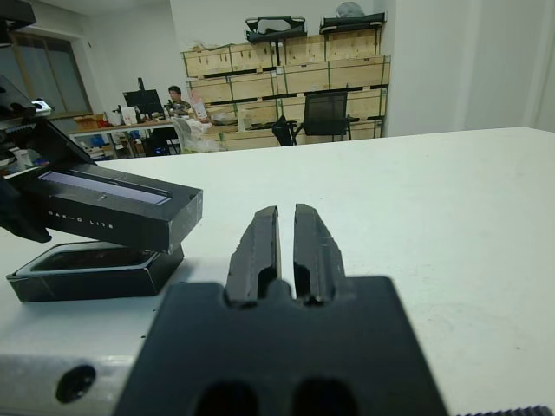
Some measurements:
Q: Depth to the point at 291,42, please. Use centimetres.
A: approximately 244.2cm
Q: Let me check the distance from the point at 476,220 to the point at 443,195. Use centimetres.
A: approximately 6.6cm
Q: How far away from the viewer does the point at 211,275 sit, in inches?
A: approximately 7.6in
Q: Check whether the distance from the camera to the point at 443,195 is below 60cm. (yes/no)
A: yes
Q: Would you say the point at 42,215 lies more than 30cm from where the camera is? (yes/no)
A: no
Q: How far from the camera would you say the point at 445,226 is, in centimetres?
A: approximately 22.6cm
